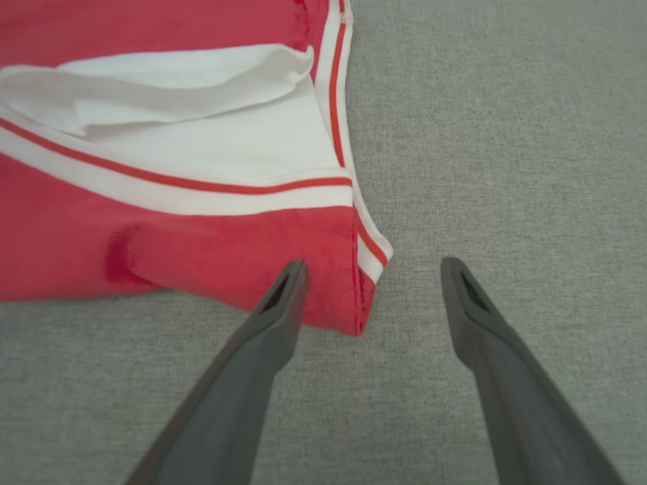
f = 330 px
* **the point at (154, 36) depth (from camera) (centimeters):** 18.1
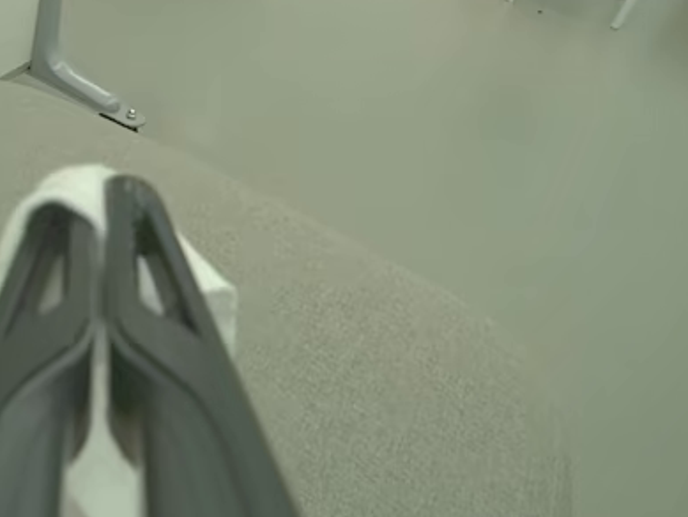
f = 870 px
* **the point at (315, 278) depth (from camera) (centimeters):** 60.5
